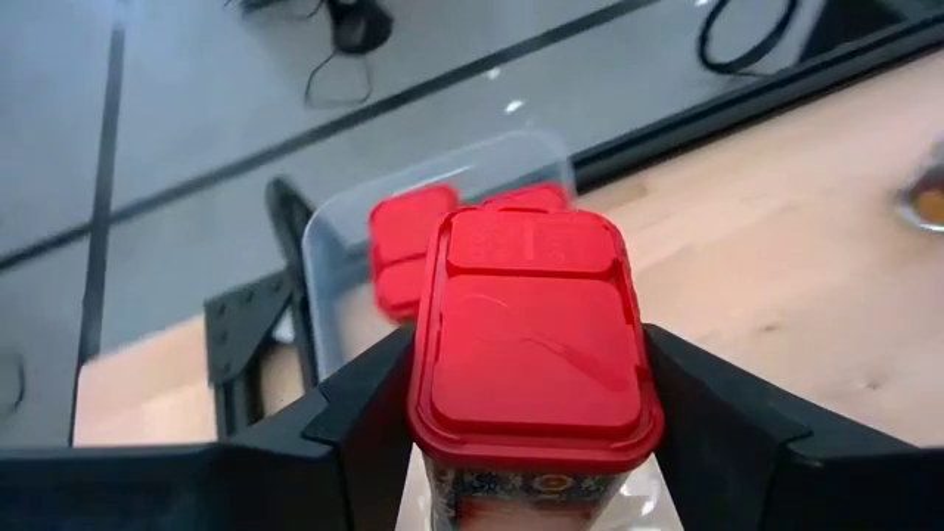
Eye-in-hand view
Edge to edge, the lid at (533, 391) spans 44 millimeters.
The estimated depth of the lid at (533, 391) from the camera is 85 millimeters.
